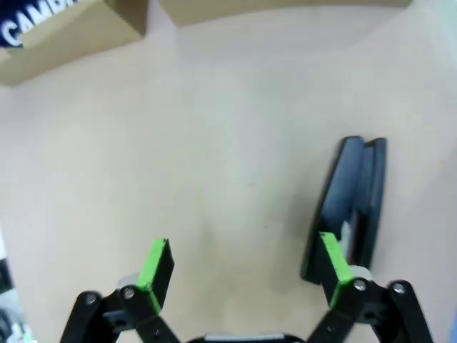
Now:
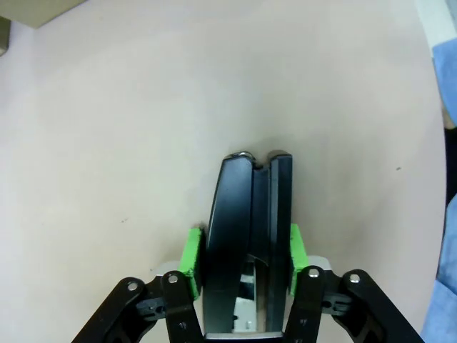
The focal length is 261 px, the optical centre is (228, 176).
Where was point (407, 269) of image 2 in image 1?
[447, 243]
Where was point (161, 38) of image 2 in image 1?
[292, 56]
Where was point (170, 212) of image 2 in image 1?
[290, 179]
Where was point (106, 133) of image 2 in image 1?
[247, 116]
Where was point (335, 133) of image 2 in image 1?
[402, 134]
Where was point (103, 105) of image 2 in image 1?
[246, 95]
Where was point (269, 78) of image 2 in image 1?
[363, 94]
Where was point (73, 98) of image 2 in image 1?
[218, 86]
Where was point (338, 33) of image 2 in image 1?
[404, 69]
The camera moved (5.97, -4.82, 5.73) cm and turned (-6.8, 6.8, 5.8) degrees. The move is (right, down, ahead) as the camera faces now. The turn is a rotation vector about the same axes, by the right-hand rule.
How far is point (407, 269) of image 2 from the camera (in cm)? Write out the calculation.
Match in image 1: (447, 243)
Lens distortion: too large to triangulate
Estimated depth ≈ 15.4 cm
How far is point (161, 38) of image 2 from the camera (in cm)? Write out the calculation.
Match in image 1: (292, 56)
Lens distortion: too large to triangulate
Estimated depth ≈ 13.6 cm
